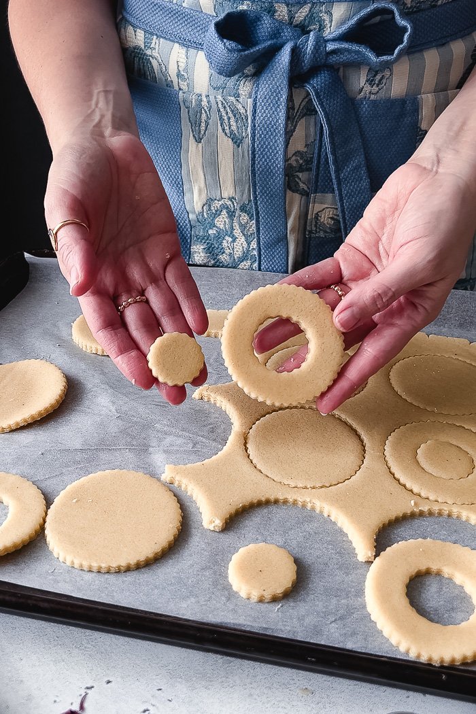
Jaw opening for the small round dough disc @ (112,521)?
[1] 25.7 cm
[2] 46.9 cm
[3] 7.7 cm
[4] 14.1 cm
3

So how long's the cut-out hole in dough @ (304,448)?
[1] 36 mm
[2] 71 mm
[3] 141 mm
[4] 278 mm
2

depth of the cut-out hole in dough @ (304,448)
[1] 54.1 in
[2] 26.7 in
2

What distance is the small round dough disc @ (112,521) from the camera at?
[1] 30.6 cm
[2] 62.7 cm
2

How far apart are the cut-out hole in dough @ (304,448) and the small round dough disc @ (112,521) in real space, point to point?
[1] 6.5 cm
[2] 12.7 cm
2

